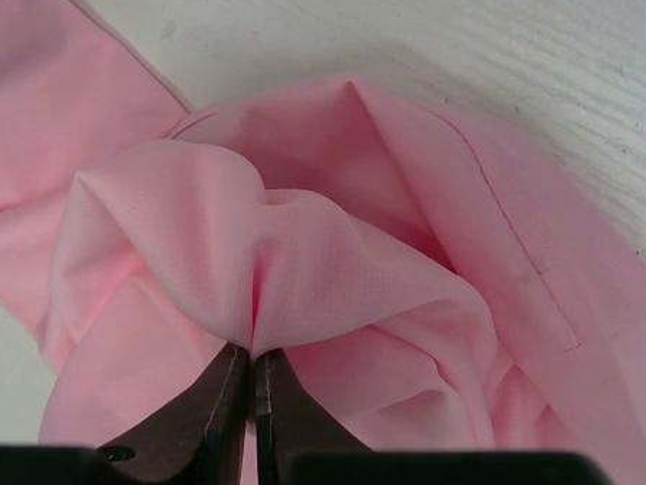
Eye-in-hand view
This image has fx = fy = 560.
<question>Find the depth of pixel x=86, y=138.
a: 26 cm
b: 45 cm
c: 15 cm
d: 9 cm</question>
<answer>a</answer>
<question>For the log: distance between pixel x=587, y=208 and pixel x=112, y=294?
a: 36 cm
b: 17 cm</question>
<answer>b</answer>
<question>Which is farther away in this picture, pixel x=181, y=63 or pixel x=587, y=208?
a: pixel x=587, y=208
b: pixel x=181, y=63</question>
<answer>b</answer>
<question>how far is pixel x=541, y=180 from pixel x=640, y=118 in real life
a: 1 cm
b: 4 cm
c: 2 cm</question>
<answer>b</answer>
